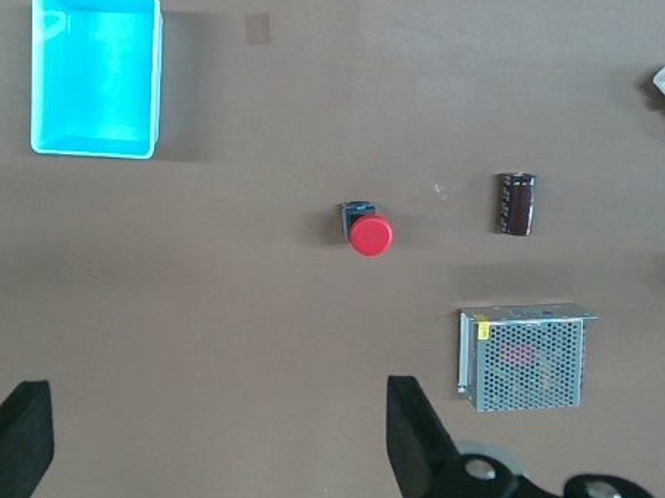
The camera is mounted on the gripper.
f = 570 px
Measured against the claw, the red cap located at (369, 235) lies right.
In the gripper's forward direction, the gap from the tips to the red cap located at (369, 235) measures 35.2 cm.
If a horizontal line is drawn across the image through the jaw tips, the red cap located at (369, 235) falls above it.
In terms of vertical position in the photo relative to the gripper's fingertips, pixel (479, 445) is further down.
